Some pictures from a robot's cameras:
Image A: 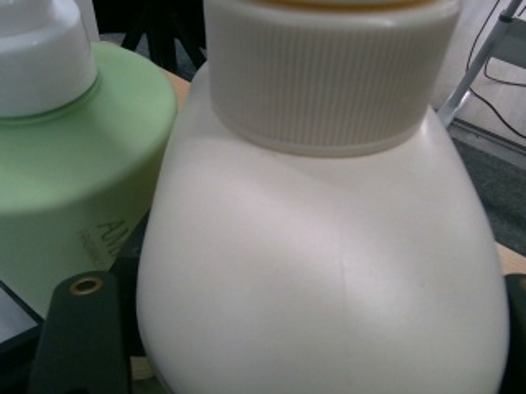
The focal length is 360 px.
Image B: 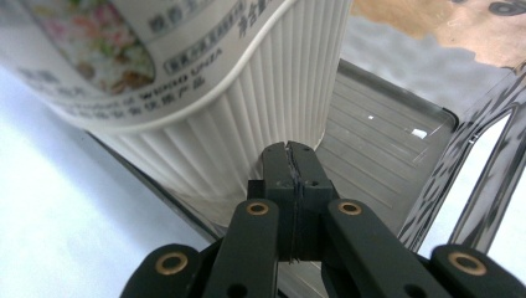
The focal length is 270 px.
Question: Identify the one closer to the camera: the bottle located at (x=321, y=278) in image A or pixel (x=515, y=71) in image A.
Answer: bottle located at (x=321, y=278) in image A

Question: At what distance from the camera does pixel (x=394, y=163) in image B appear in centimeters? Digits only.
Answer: 16.3

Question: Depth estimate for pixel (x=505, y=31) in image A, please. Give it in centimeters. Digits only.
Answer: 125.0

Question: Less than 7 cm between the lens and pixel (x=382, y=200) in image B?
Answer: No

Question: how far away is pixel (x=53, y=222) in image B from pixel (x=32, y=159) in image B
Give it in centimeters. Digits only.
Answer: 5.4

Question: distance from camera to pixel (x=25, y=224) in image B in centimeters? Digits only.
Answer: 16.7

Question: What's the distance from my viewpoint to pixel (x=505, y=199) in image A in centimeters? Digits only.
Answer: 122.7

